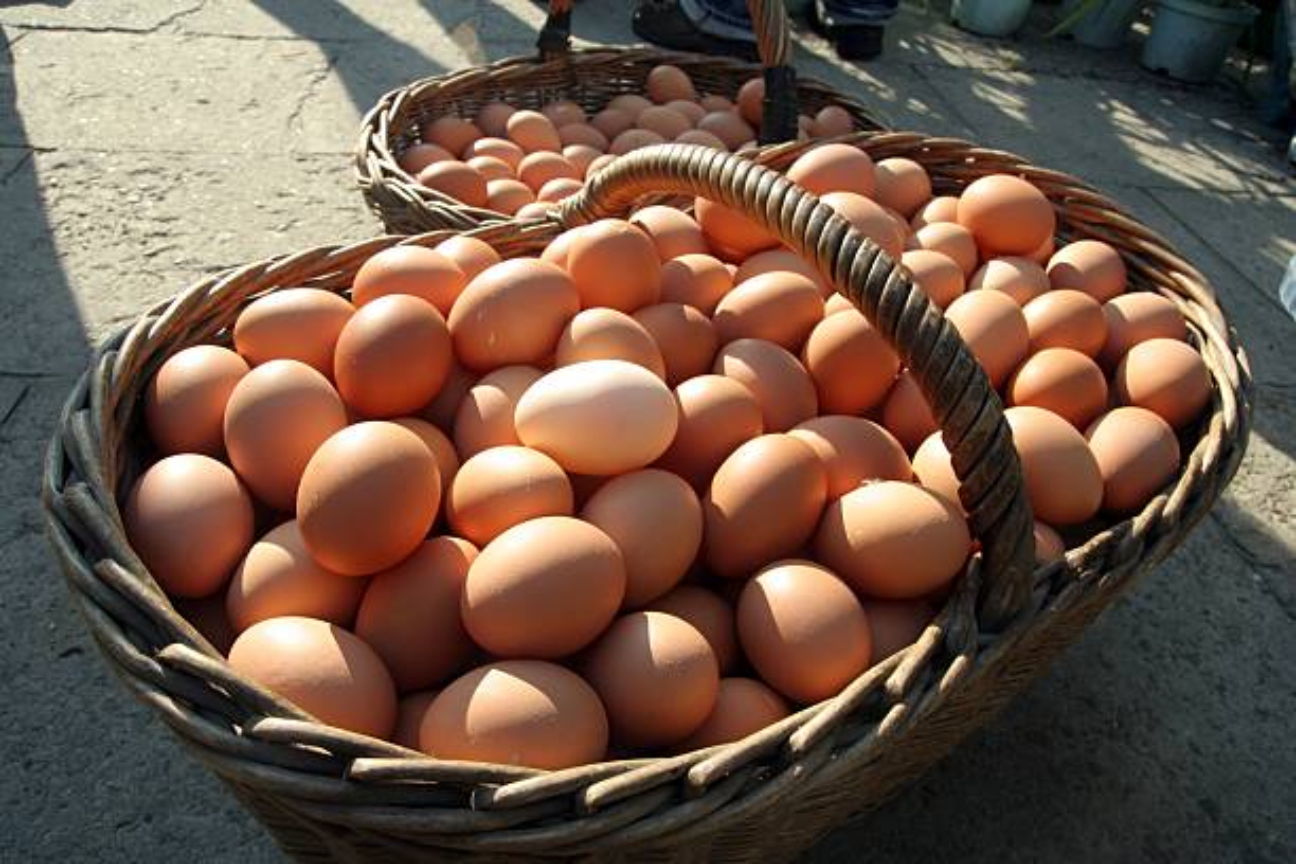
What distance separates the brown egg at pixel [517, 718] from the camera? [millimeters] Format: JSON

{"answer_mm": 417}

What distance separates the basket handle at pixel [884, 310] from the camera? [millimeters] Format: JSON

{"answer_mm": 444}

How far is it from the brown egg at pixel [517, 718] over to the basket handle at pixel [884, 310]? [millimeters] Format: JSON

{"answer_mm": 184}

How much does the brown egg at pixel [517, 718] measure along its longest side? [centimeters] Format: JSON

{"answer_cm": 5.9}

